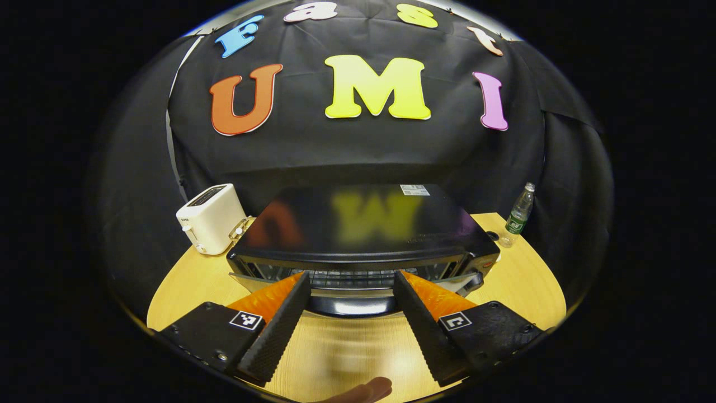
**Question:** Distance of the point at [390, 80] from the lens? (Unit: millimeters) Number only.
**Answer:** 416

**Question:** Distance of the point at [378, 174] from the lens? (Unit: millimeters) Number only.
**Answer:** 534

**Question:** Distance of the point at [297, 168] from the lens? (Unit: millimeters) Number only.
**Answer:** 516

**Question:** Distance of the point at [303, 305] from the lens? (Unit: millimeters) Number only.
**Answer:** 113

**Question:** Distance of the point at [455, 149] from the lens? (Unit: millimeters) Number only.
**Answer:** 504

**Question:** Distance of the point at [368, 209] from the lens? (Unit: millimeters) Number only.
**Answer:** 233

